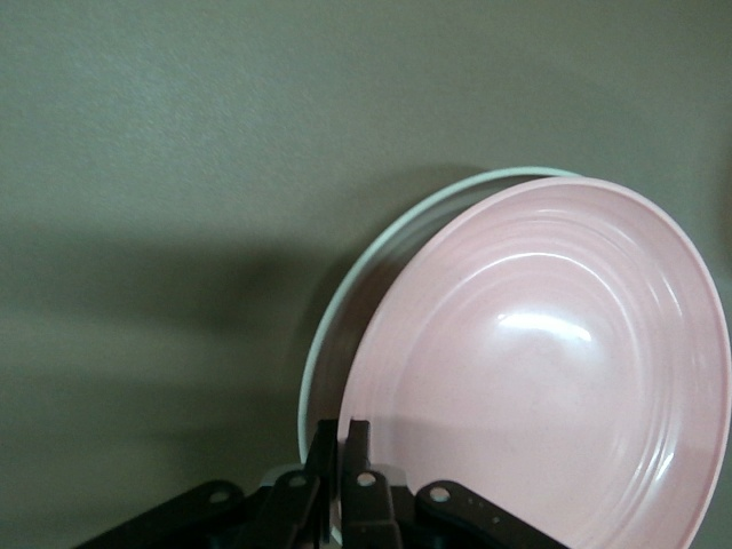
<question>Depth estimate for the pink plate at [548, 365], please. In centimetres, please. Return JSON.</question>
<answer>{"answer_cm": 18.2}</answer>
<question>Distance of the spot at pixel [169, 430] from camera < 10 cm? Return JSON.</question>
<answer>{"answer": false}</answer>
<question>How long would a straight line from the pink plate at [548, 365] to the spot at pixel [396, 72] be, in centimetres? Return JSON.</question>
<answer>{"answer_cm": 13.4}</answer>
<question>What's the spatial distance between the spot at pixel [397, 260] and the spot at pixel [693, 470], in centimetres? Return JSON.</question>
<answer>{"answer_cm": 15.6}</answer>
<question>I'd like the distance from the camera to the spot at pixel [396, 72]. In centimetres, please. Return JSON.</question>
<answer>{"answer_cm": 17.6}</answer>
